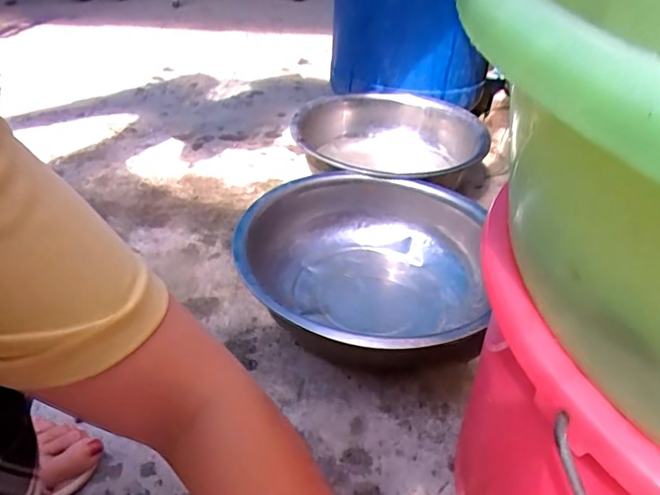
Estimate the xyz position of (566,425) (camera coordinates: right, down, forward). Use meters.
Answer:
(0.109, 0.082, 0.219)

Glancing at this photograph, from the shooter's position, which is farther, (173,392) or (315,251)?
(315,251)

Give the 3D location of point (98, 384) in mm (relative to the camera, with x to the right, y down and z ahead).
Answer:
(-102, 61, 210)

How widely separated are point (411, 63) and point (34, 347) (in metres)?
0.965

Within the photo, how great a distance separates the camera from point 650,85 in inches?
4.31

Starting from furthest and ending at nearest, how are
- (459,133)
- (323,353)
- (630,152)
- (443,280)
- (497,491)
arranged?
(459,133)
(443,280)
(323,353)
(497,491)
(630,152)

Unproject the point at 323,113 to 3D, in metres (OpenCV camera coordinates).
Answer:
(-0.015, -0.301, 1.063)

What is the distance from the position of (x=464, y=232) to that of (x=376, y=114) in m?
0.485

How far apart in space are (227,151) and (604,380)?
1.036 meters

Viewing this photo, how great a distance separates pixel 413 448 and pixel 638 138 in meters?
0.487

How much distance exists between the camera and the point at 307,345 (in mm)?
618

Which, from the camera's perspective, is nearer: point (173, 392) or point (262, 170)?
point (173, 392)

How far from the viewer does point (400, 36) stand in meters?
0.886

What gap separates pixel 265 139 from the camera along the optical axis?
1.178 meters

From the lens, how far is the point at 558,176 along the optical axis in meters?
0.164

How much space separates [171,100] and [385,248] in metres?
0.989

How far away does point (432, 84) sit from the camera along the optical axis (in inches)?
41.90

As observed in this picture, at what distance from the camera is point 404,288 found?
0.754 metres

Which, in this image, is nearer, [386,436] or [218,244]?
[386,436]

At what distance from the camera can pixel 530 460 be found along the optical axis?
305 mm

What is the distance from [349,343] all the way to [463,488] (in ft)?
0.562

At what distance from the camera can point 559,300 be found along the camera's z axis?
0.221 m

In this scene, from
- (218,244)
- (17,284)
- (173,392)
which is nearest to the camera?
(17,284)
